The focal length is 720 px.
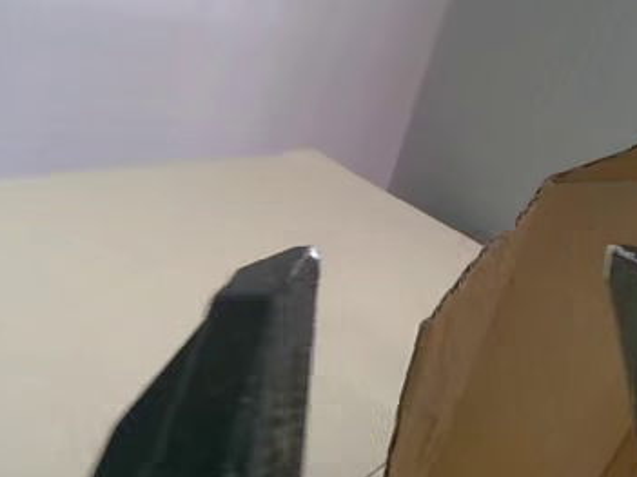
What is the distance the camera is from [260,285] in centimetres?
8.3

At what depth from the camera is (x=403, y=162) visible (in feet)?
3.32

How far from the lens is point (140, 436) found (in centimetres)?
6.8

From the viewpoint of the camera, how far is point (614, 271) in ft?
0.32

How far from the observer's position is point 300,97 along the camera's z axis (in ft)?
2.85

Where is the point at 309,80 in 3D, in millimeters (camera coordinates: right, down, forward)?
(-10, -190, 869)

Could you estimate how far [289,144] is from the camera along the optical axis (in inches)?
34.98

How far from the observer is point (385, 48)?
0.93 m

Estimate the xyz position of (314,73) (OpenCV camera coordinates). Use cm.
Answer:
(-0.3, -19.9, 86.9)

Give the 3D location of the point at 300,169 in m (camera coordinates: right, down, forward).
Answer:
(-0.020, -0.082, 0.858)

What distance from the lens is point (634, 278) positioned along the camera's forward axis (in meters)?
0.09

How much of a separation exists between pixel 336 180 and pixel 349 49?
0.555 feet

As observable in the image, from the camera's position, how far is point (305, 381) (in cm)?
8.9
